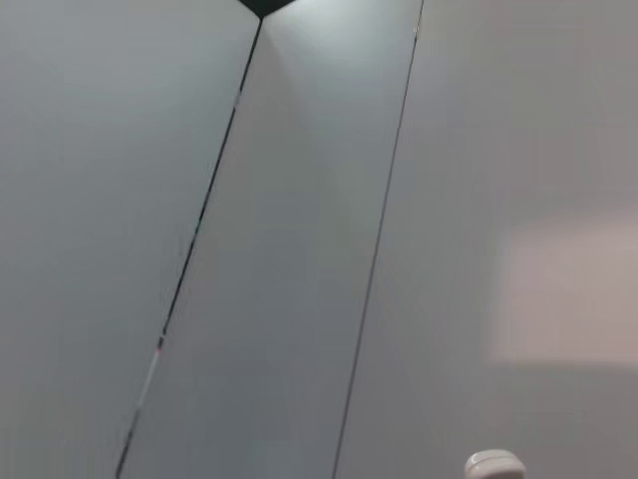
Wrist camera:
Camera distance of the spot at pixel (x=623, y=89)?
The spot at pixel (x=623, y=89) sits about 56.9 cm away.
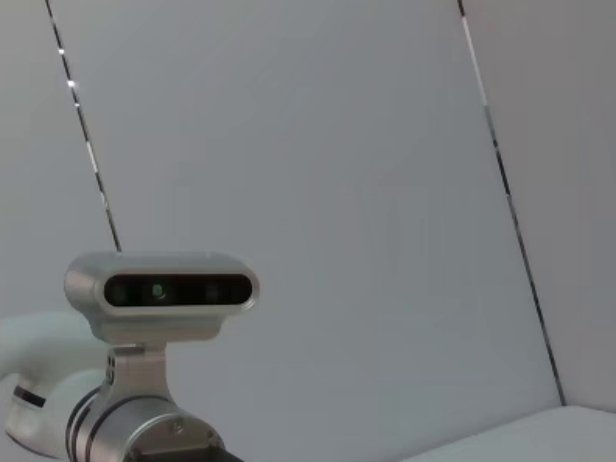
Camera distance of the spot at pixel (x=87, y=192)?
The spot at pixel (x=87, y=192) sits about 85.8 cm away.
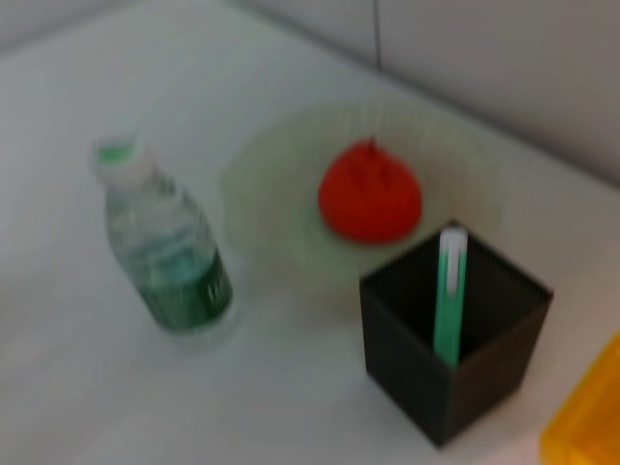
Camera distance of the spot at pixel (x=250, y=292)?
The spot at pixel (x=250, y=292) sits about 45.4 cm away.
